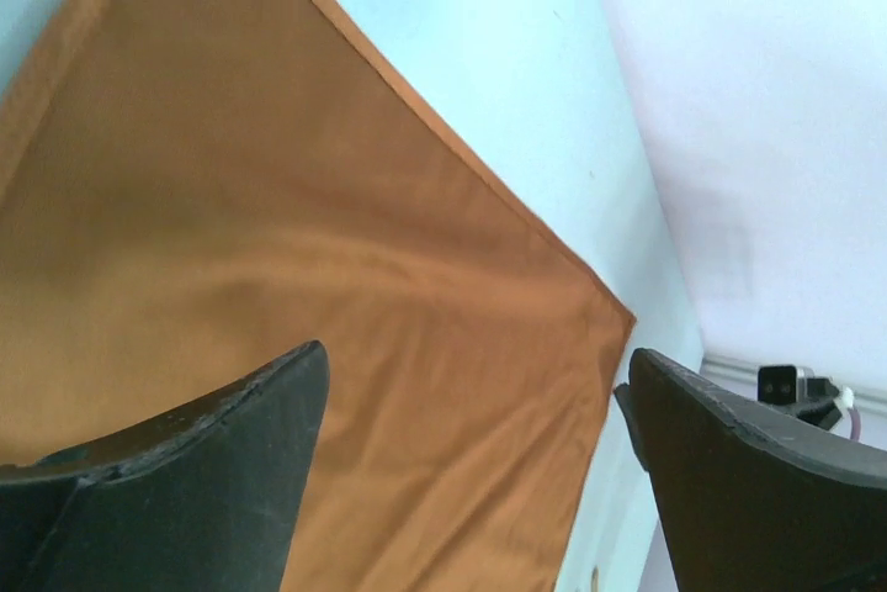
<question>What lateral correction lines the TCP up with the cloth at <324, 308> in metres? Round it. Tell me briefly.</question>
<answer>Maybe 0.06 metres left.</answer>
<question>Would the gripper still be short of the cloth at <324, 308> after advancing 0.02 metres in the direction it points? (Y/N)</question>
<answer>Y.</answer>
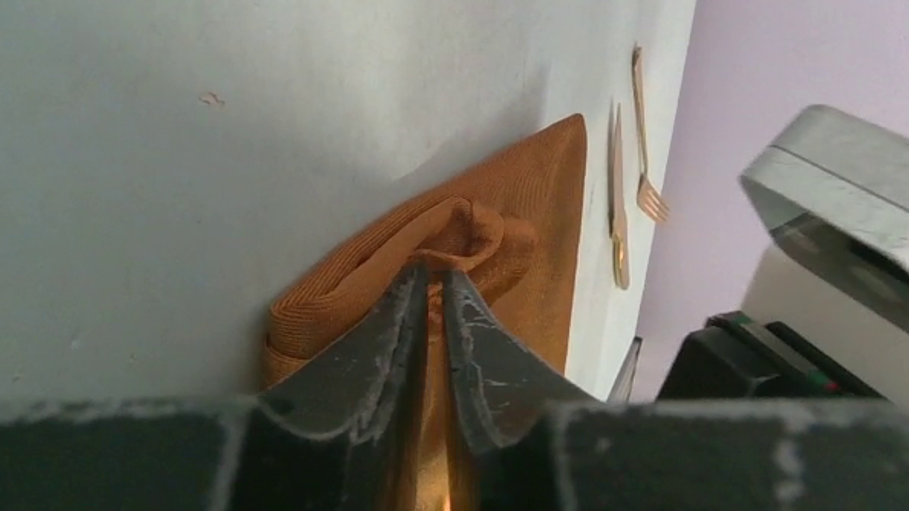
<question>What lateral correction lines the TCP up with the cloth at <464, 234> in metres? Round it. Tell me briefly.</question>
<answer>Maybe 0.01 metres right.</answer>
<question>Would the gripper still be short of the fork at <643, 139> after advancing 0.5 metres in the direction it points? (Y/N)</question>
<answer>N.</answer>
